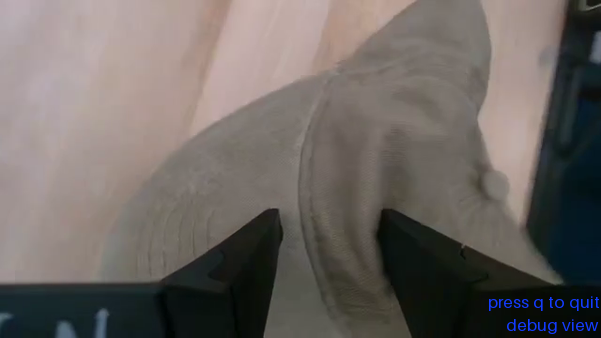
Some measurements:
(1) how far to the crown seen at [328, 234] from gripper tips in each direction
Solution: left 0.1 centimetres, down 0.5 centimetres, forward 0.2 centimetres
